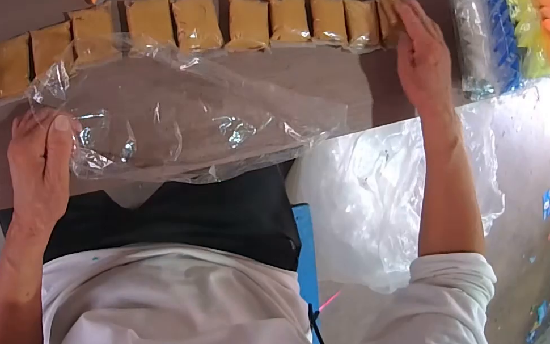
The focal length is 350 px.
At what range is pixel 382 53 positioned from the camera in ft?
1.361

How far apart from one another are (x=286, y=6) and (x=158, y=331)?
371mm

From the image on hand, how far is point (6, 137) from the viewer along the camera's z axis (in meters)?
0.289

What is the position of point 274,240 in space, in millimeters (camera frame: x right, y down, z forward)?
(0, 94, 471)

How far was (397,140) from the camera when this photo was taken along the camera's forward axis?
0.600m

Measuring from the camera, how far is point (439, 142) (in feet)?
1.245

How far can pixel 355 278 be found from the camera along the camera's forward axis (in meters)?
0.687

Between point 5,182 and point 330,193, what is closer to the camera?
point 5,182

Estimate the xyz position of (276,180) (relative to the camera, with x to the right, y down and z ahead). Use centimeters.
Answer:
(0.3, 1.2, 48.3)

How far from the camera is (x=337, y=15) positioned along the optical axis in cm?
39.4

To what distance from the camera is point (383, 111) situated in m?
0.427

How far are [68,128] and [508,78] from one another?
1.793 feet

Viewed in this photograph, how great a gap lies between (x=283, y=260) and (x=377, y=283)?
0.278 metres

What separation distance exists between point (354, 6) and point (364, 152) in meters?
0.273

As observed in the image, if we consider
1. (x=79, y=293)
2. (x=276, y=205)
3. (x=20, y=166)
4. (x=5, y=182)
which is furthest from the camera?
(x=276, y=205)

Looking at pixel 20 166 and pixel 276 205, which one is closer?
pixel 20 166

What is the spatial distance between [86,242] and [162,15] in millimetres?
304

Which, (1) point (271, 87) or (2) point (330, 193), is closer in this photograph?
(1) point (271, 87)

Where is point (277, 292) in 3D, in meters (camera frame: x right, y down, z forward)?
(0.004, 0.150, 0.417)

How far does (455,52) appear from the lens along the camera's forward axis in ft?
1.521

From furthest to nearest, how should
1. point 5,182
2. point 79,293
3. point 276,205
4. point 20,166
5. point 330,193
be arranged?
point 330,193 → point 276,205 → point 79,293 → point 5,182 → point 20,166

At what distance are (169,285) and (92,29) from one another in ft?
0.926

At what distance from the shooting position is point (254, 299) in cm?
38.7
